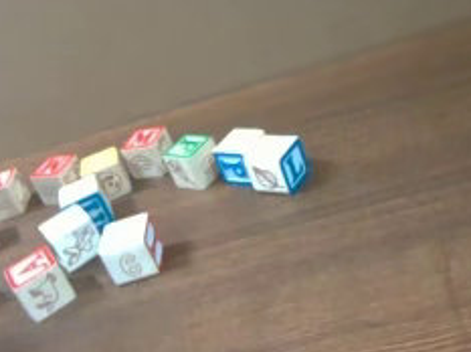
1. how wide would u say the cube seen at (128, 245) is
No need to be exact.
Approximately 4 centimetres.
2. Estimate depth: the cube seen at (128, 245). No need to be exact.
Maybe 41 centimetres.
